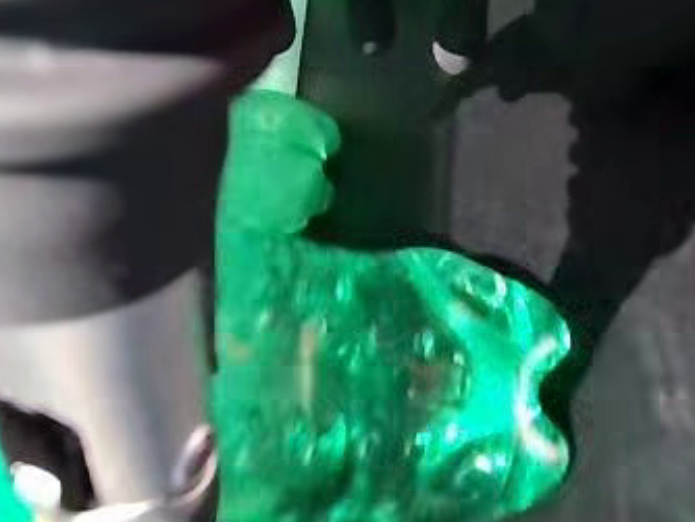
farther object (the surface at (x=69, y=142) | the surface at (x=512, y=144)) = surface at (x=512, y=144)
lens-to-surface at (x=487, y=190) distance (meters) = 0.206
measured distance the surface at (x=173, y=394) to the surface at (x=59, y=404) (meters) = 0.012
the surface at (x=577, y=42) to the surface at (x=173, y=394) depth separation (meters) = 0.112
the surface at (x=59, y=404) distance from lens (meters) = 0.076
the surface at (x=200, y=28) camera depth (meters) = 0.056
